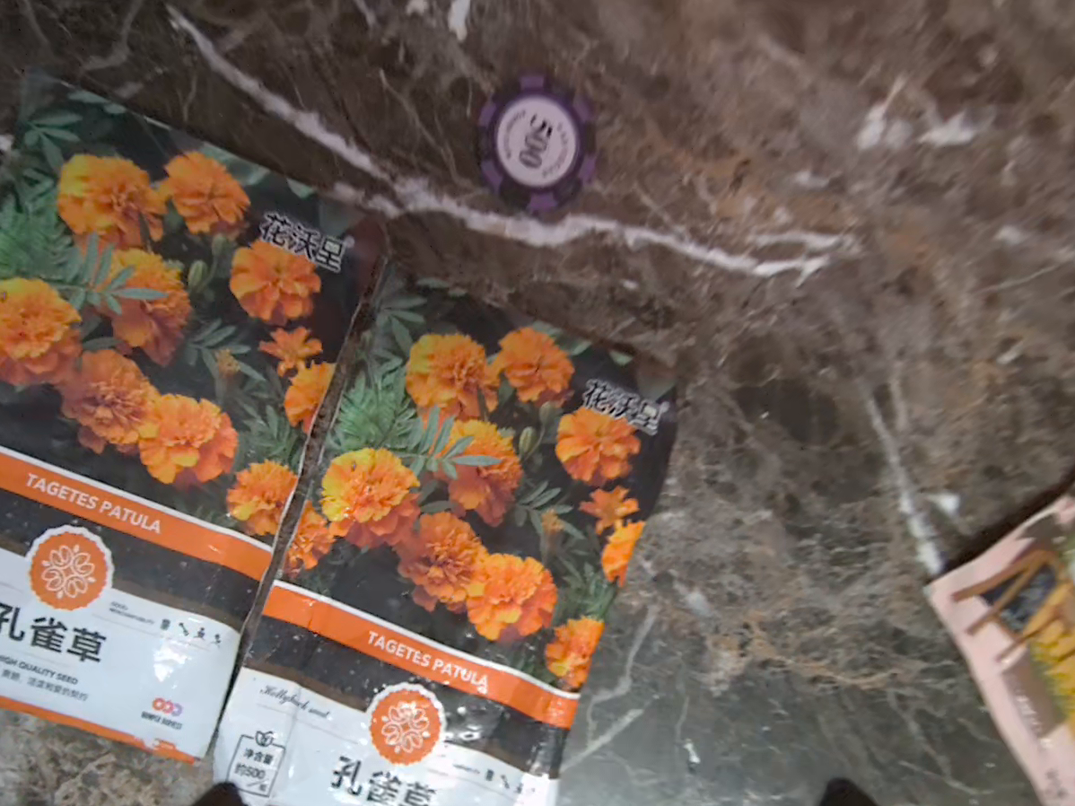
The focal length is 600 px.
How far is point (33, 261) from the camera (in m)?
0.183
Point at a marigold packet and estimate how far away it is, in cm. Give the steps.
Location: (479, 499)
Endpoints: (296, 531), (601, 632)
Size in the image = √((601 - 296)² + (632 - 531)²) = 321 px
Physical size ≈ 10.3 cm
Distance from the camera = focal length · physical size / size in the image = 600 · 10.3 / 321 = 19.3 cm
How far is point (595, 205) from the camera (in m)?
0.204
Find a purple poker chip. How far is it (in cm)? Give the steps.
Location: (538, 121)
Endpoints: (478, 143), (595, 143)
Size in the image = 595 - 478 = 117 px
Physical size ≈ 3.9 cm
Distance from the camera = focal length · physical size / size in the image = 600 · 3.9 / 117 = 20.0 cm
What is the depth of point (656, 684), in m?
0.211
